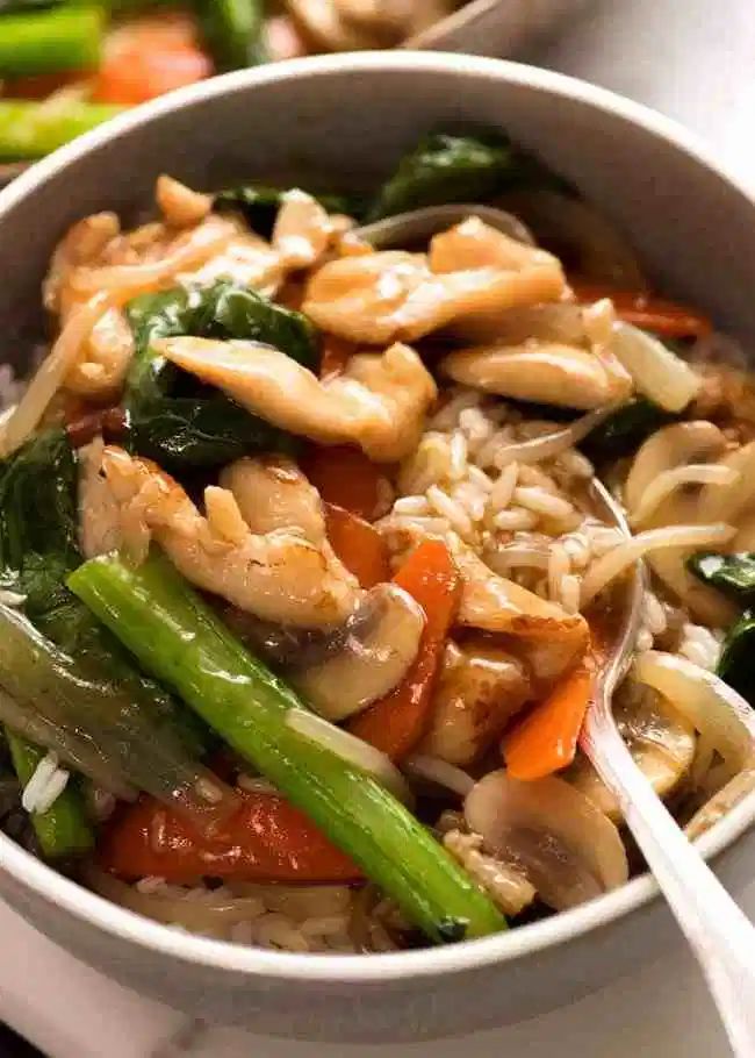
Operator: Tell me how far into the scene the spot at (x=43, y=129) sits, measured from the camera. Answer in inches. Reply in plain English.
Robot: It's about 20.9 in away.
Operator: i need the depth for the spot at (x=666, y=93)
Answer in inches. Reply in plain English.
Robot: It's about 22.0 in away.
Operator: How far is the green stem vegetable at (x=278, y=743) from me, looking through this camera? Answer in inches. Reply in plain English.
Robot: The depth is 15.1 in.
Operator: How far away from the viewer does the spot at (x=293, y=751) sit? Answer in inches. Reply in plain English.
Robot: It's roughly 15.1 in from the lens.
Operator: How far off is the spot at (x=566, y=201) from whoever took this picture? Answer in inches. Reply in plain English.
Robot: Somewhere near 19.0 in.
